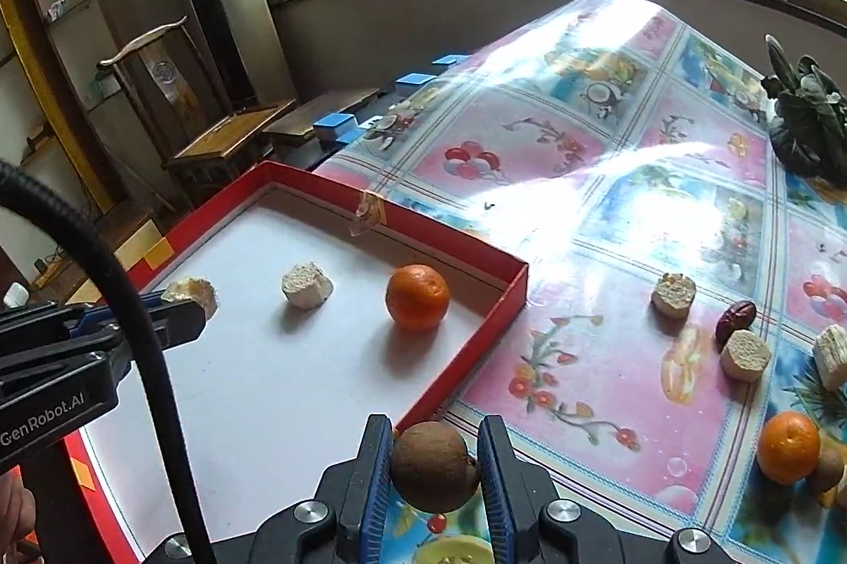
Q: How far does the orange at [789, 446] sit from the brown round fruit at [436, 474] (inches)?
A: About 6.3 inches.
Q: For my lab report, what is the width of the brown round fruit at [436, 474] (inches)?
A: About 0.8 inches.
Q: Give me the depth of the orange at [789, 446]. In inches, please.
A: About 5.2 inches.
